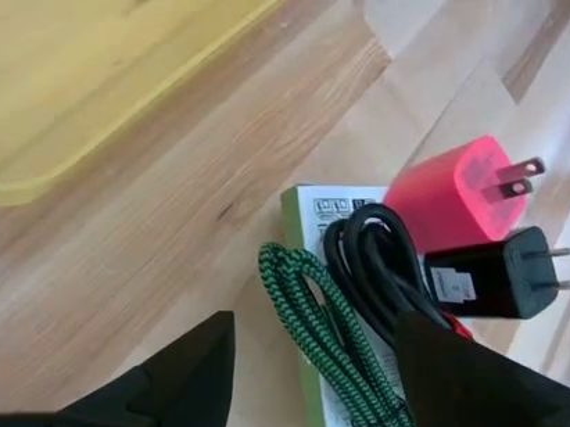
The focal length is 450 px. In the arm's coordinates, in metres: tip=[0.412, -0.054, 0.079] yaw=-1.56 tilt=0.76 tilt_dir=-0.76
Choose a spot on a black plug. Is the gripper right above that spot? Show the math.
Black plug: at (490, 279)
Where the gripper would land: (192, 332)
Offset right in the picture ≈ 0.091 m
Offset up in the picture ≈ 0.019 m
Picture right, in the arm's axes = (cos(yaw), sin(yaw)) = (cos(-1.56), sin(-1.56)) = (0.011, -1.000)
Picture up, in the arm's axes = (-sin(yaw), cos(yaw)) = (1.000, 0.011)
Move = offset right * picture right + offset up * picture up = 0.091 * (0.011, -1.000) + 0.019 * (1.000, 0.011) = (0.020, -0.091) m
Goal = tip + move = (0.412, -0.054) + (0.020, -0.091) = (0.432, -0.145) m
Distance to move = sqrt(0.020^2 + (-0.091)^2) = 0.093 m
Lined up (within 0.02 m)? 0.093 >= 0.02, so no
